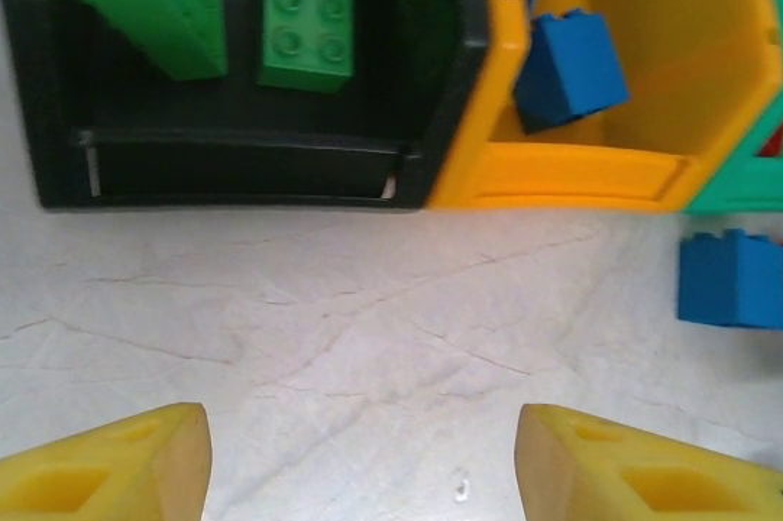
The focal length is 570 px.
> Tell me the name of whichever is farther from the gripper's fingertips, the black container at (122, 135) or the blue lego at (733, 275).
blue lego
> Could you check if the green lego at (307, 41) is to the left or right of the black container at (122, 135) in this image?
right
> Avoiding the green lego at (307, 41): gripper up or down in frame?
down
